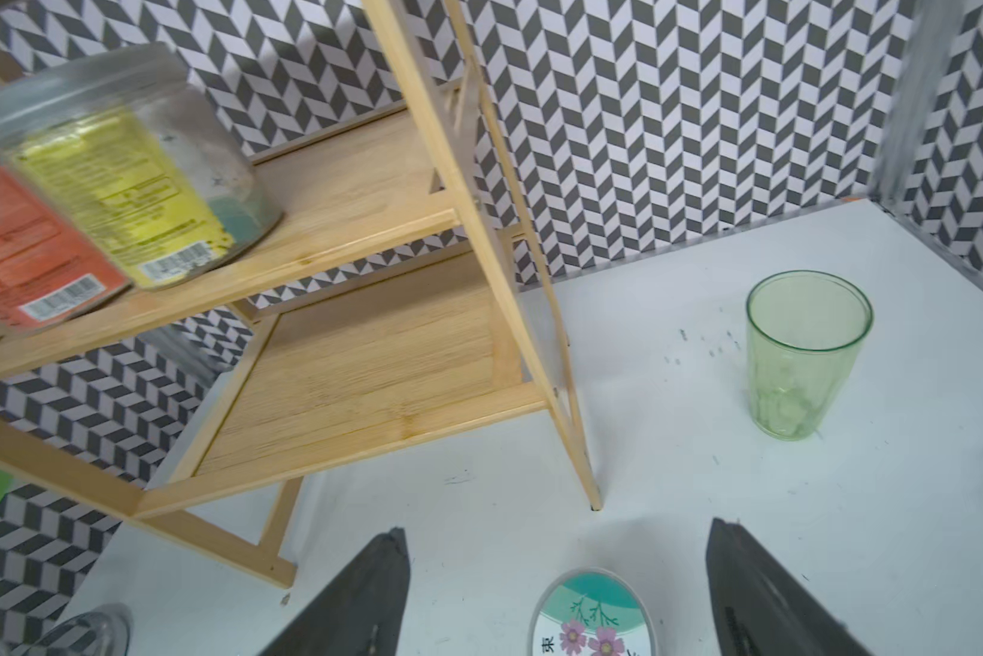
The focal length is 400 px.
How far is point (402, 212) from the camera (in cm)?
19.2
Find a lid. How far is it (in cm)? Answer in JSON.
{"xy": [592, 619], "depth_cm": 25.3}
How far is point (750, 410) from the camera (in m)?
0.407
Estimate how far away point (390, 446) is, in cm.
27.5
